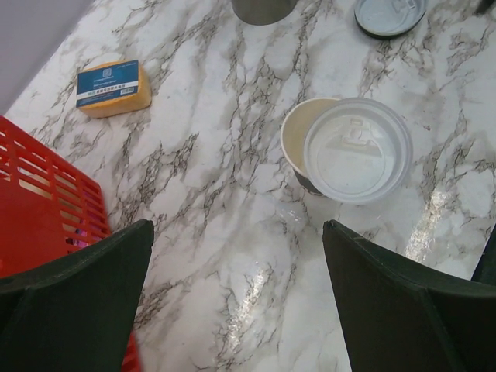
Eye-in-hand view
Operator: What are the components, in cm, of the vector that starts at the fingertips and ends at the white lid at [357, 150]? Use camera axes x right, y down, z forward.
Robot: 10.2, -5.3, 12.0
